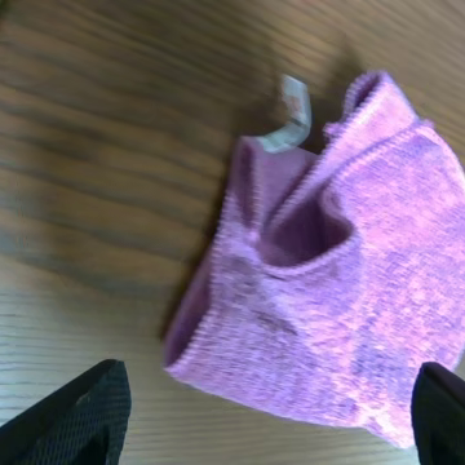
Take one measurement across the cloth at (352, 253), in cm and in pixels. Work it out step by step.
Physical span ≈ 15.1 cm
Endpoints: (292, 417), (408, 104)
Span in the image = sqrt((408 - 292)^2 + (417 - 104)^2) = 334 px
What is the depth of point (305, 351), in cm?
17.8
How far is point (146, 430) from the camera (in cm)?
18.0
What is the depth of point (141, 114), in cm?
17.0
